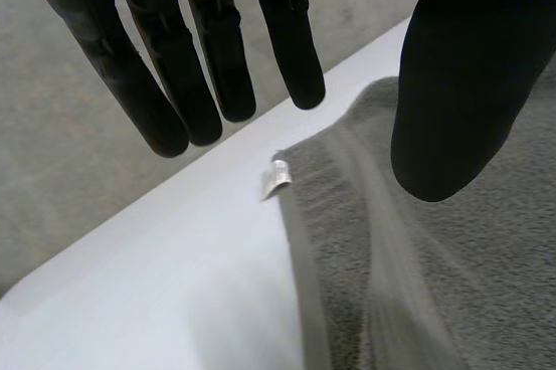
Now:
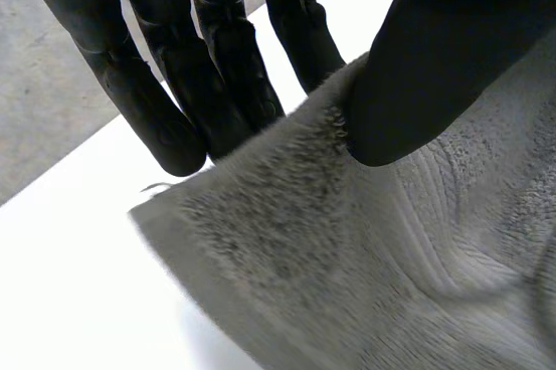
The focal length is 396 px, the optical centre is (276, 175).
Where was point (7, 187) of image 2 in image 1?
[119, 198]
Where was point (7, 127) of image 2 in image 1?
[126, 148]
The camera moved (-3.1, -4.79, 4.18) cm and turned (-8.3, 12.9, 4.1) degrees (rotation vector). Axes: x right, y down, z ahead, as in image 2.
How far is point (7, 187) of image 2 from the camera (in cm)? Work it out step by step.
Same point in image 1: (119, 198)
Lens distortion: small
Without the rotation = (119, 198) rotated by (8.3, -12.9, -4.1) degrees = (4, 156)
Parallax in y = 156 - 187 = -31 px
Pixels from centre = 156 - 175 = -19 px
Depth = (focal length × move down - pixels from centre × move ahead) / parallax = (396 × (-4.79) - (-19) × 4.18) / (-31) = (-1896.84 - (-79.42)) / (-31) = -1817.42 / (-31) = 58.6 cm
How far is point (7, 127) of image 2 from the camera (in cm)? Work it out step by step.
Same point in image 1: (126, 148)
Lens distortion: small
Without the rotation = (126, 148) rotated by (8.3, -12.9, -4.1) degrees = (4, 98)
Parallax in y = 98 - 127 = -29 px
Pixels from centre = 98 - 175 = -77 px
Depth = (focal length × move down - pixels from centre × move ahead) / parallax = (396 × (-4.79) - (-77) × 4.18) / (-29) = (-1896.84 - (-321.86)) / (-29) = -1574.98 / (-29) = 54.3 cm
